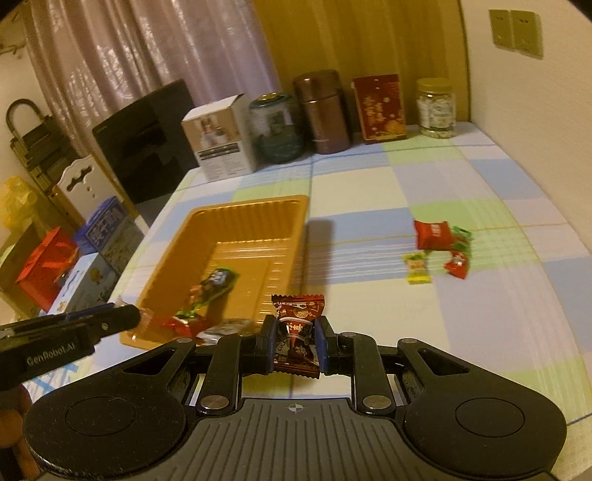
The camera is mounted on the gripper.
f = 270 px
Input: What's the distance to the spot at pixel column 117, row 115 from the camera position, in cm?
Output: 71 centimetres
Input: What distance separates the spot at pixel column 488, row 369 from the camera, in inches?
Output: 8 inches
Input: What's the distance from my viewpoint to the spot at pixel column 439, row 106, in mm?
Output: 502 millimetres
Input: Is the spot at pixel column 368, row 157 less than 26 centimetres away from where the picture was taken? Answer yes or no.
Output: No
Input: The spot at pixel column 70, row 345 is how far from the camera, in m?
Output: 0.11 metres
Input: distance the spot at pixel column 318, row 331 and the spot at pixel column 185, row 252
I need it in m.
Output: 0.35 metres
